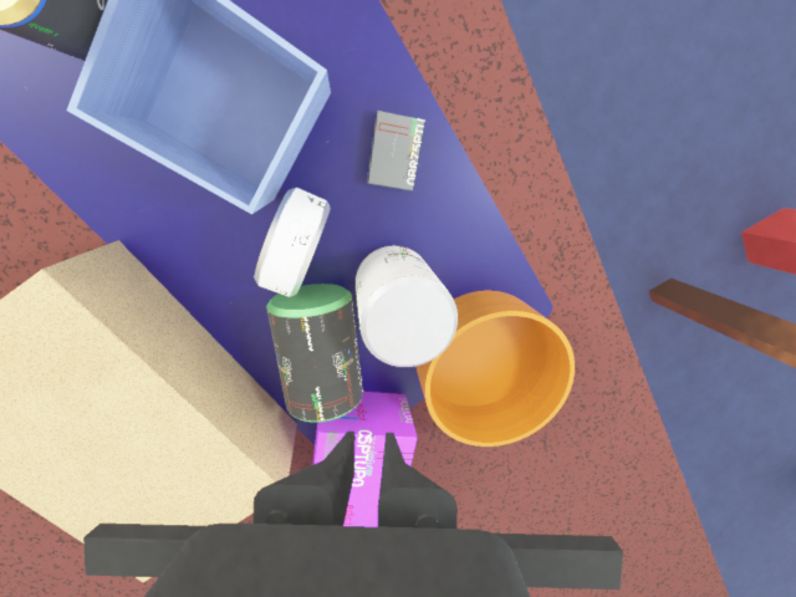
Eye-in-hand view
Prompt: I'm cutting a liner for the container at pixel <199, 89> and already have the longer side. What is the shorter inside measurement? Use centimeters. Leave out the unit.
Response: 9.5

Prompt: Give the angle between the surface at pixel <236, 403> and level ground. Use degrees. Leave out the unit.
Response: 90

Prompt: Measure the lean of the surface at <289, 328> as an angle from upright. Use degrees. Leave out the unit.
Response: 64

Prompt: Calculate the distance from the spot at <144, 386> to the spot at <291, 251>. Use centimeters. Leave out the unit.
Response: 15.0

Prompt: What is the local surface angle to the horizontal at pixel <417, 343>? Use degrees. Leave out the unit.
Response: 0

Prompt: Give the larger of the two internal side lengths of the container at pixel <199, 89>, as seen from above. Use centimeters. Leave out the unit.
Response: 10.8

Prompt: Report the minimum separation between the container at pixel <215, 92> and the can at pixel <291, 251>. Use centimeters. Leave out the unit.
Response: 1.0

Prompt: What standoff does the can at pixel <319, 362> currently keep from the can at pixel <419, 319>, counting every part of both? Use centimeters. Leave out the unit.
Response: 0.4

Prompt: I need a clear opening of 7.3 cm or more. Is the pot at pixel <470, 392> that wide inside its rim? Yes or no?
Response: Yes.

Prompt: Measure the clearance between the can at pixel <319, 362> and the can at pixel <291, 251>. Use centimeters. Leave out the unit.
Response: 0.5

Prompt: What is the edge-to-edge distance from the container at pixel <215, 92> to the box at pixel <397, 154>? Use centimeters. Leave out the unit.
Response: 4.0

